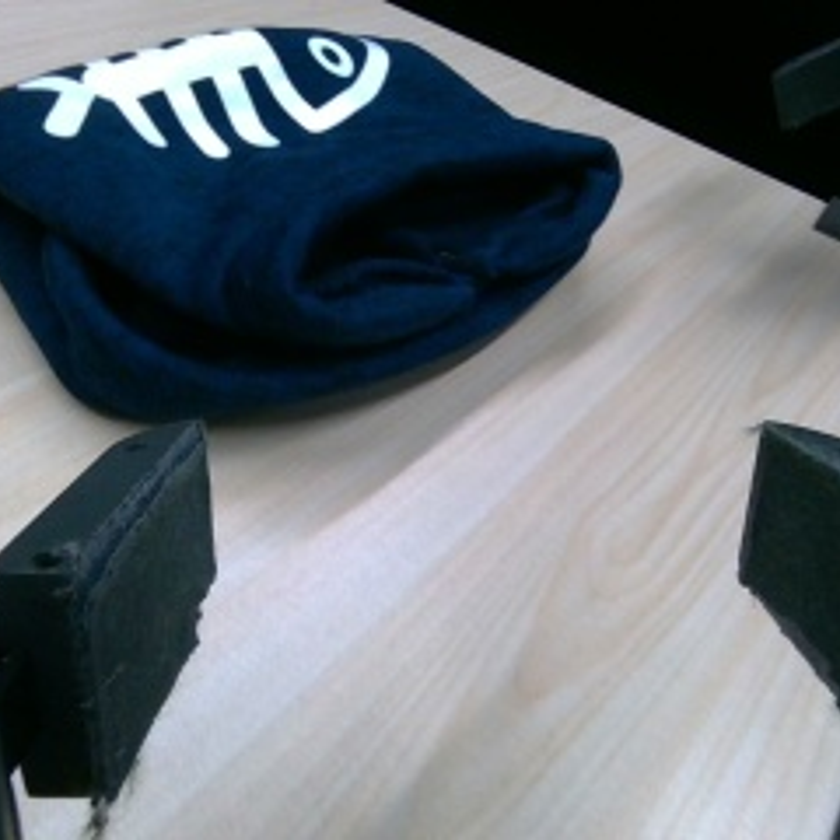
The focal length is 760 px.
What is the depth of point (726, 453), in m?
0.25
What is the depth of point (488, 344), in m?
0.27
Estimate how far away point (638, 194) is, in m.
0.38
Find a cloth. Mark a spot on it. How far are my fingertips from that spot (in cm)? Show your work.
Where the fingertips would meet: pixel (477, 470), depth ≈ 11.4 cm
Cloth: pixel (267, 218), depth ≈ 20.6 cm
Forward = object depth - fingertip depth = 20.6 - 11.4 = 9.2 cm
Right of the fingertips ≈ -4.9 cm
Down from the fingertips ≈ -6.2 cm
Distance = sqrt(forward^2 + right^2 + down^2) = sqrt(9.2^2 + (-4.9)^2 + (-6.2)^2) = 12.1 cm
